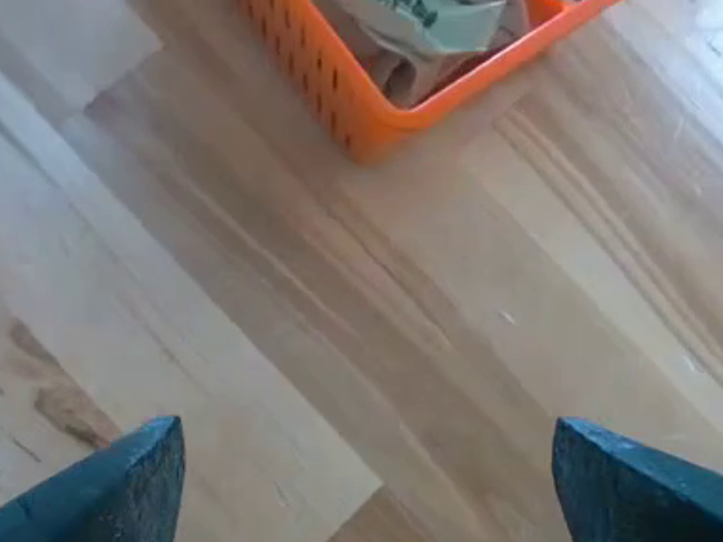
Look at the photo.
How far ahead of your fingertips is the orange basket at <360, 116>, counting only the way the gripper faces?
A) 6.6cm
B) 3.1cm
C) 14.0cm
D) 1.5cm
A
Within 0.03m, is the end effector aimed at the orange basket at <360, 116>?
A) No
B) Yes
A
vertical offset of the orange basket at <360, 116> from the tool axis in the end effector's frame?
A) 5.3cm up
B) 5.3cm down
A
